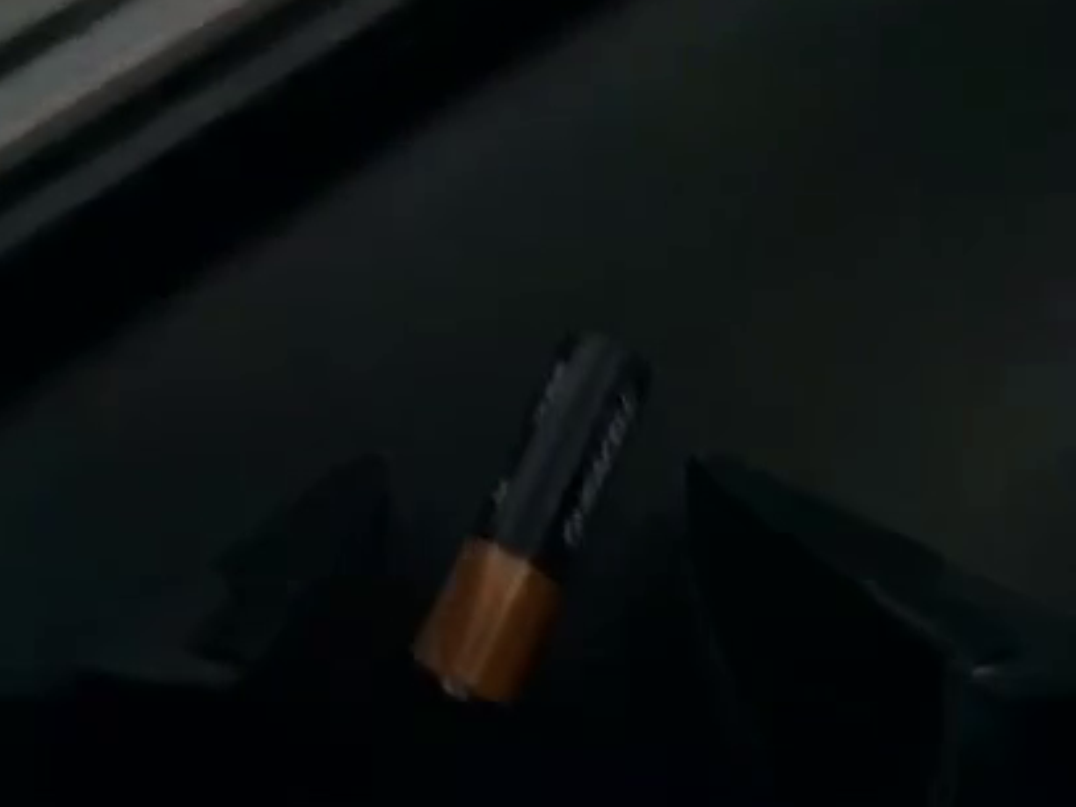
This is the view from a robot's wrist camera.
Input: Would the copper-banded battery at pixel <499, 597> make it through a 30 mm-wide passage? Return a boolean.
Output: true
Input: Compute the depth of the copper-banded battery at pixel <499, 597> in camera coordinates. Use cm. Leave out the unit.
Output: 11
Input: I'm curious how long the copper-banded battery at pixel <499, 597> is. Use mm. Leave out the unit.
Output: 52
